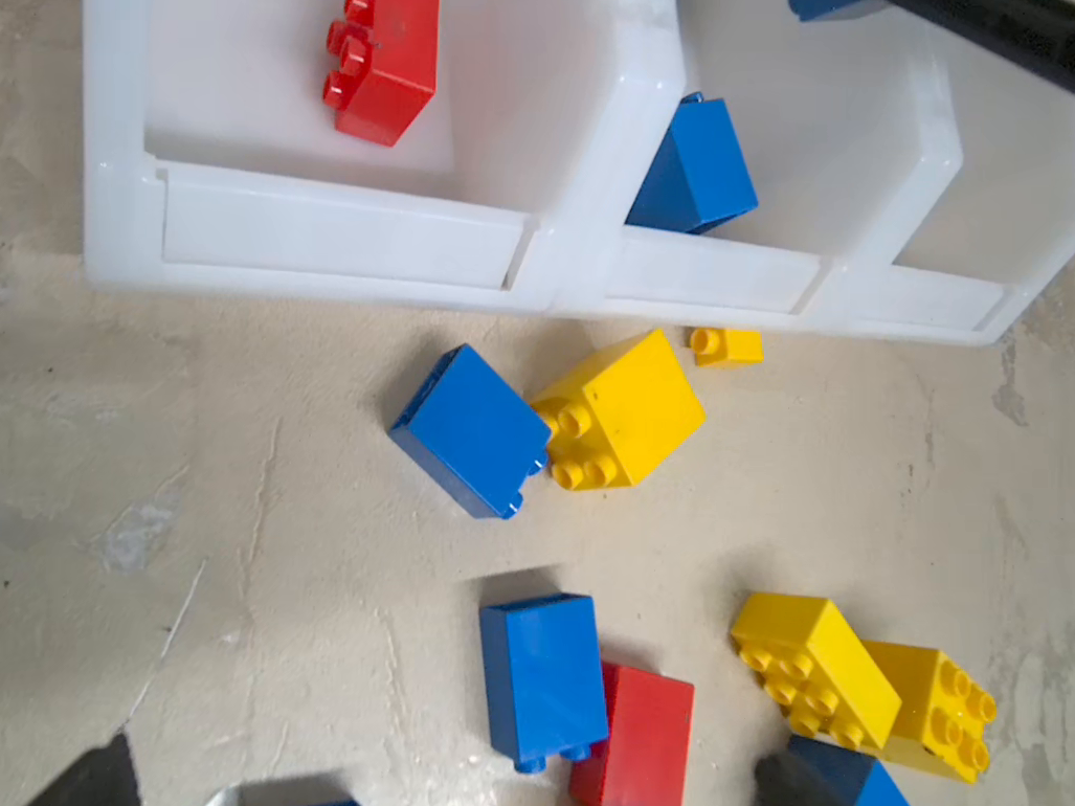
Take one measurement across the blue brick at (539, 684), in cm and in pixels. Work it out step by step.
Actual size ≈ 3.5 cm
Edge pixels: (487, 690), (602, 677)
Size in the image = sqrt((602 - 487)^2 + (690 - 677)^2) = 116 px
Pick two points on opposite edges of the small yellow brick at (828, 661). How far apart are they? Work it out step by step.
Actual size ≈ 3.4 cm
Edge pixels: (775, 699), (858, 641)
Size in the image = sqrt((858 - 775)^2 + (699 - 641)^2) = 101 px
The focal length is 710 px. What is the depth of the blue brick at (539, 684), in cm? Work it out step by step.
Depth = focal length * actual size / size in the image = 710 * 3.5 / 116 = 21.4 cm
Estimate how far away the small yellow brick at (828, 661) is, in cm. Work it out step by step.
Depth = focal length * actual size / size in the image = 710 * 3.4 / 101 = 23.9 cm
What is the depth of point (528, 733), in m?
0.20
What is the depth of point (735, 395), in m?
0.28
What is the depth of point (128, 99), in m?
0.13
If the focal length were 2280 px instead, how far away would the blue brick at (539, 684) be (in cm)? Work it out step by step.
Depth = focal length * actual size / size in the image = 2280 * 3.5 / 116 = 68.8 cm
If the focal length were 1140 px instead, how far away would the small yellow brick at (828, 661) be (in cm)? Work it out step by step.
Depth = focal length * actual size / size in the image = 1140 * 3.4 / 101 = 38.4 cm
